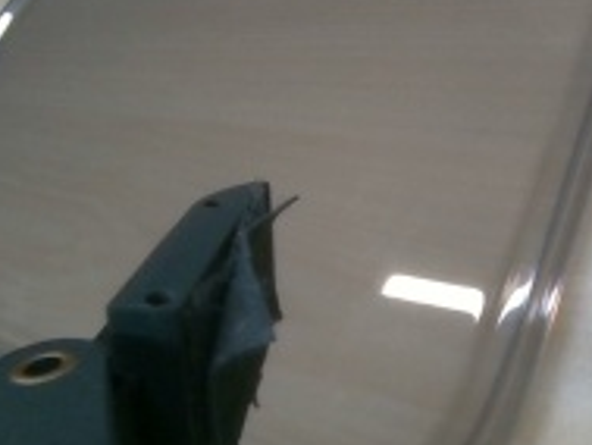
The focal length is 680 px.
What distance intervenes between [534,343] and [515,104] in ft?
0.190

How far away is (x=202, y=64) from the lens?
0.786ft

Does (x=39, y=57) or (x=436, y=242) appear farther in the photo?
(x=39, y=57)

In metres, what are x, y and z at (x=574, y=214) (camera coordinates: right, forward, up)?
(0.057, 0.134, 0.001)

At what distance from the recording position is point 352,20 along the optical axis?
20.3 centimetres

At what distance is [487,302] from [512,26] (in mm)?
74

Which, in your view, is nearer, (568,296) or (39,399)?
(39,399)

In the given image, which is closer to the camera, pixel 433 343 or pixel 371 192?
pixel 433 343

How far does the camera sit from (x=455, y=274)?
145 millimetres

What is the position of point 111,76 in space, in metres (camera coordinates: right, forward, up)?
(-0.069, 0.271, 0.056)

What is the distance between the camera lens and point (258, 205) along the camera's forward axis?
96 millimetres

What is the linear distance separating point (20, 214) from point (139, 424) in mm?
207

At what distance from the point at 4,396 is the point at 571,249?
10.4cm

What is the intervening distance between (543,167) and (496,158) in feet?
0.040

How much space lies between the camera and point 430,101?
17.0 centimetres

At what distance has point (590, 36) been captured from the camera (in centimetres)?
15.0

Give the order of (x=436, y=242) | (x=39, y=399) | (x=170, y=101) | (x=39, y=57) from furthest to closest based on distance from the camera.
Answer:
1. (x=39, y=57)
2. (x=170, y=101)
3. (x=436, y=242)
4. (x=39, y=399)

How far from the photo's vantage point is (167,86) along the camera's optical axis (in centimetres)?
24.5

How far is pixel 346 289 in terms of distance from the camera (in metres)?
0.159

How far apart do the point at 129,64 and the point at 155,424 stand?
21.7cm

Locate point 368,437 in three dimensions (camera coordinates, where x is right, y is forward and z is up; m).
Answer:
(0.015, 0.140, -0.043)

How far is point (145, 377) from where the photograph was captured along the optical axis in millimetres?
71

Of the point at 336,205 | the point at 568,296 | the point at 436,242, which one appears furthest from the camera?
the point at 336,205
